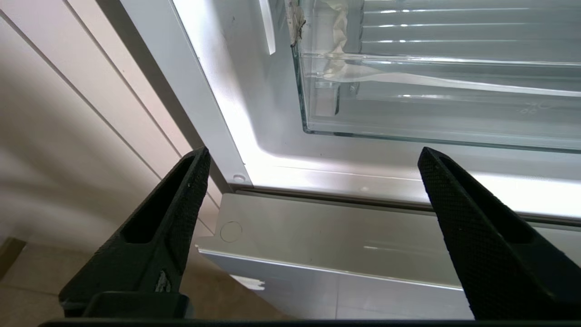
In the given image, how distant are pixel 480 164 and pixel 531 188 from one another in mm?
39

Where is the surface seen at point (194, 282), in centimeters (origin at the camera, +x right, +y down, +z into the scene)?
(-33.1, 41.2, 101.1)

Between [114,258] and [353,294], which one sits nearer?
[114,258]

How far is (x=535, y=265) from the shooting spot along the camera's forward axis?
70 mm

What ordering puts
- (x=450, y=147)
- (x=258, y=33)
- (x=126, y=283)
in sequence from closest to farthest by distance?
(x=126, y=283)
(x=258, y=33)
(x=450, y=147)

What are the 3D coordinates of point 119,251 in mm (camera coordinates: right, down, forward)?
(-45, 23, 76)

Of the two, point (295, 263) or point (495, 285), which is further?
point (295, 263)

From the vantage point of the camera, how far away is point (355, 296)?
0.305 m

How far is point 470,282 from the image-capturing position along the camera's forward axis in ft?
0.300

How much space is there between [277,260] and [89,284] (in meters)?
0.197

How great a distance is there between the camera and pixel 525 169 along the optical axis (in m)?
0.210

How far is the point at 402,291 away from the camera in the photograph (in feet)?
0.816

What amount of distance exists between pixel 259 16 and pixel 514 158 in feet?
0.676

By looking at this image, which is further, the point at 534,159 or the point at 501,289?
the point at 534,159

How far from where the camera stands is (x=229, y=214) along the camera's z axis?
10.98 inches

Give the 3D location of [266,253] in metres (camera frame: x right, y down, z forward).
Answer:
(-0.020, 0.078, 0.257)

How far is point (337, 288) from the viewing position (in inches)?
11.41

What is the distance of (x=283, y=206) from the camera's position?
0.280 m

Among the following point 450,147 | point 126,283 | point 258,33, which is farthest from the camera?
point 450,147

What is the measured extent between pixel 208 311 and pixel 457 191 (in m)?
1.039

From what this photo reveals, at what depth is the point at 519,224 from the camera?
0.086m

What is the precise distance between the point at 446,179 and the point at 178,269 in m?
0.099
